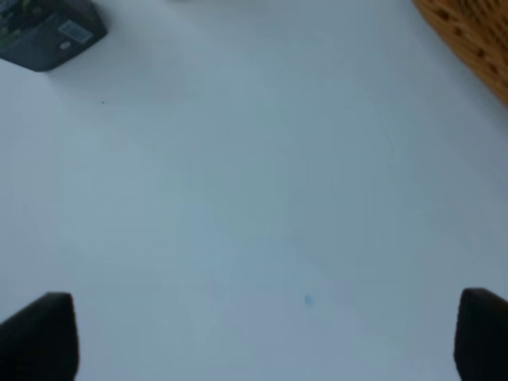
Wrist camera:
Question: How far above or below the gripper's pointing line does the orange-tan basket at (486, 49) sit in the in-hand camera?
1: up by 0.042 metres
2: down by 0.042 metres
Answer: 1

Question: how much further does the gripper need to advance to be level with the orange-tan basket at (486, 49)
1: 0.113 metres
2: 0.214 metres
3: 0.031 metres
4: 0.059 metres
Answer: 2

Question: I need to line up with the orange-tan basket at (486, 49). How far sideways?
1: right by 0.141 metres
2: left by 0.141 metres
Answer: 1

